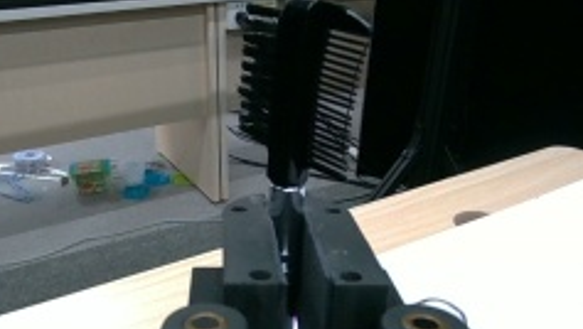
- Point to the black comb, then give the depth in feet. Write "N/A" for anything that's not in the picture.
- [313, 82], 0.4ft
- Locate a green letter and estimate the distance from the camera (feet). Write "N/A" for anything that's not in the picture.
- N/A
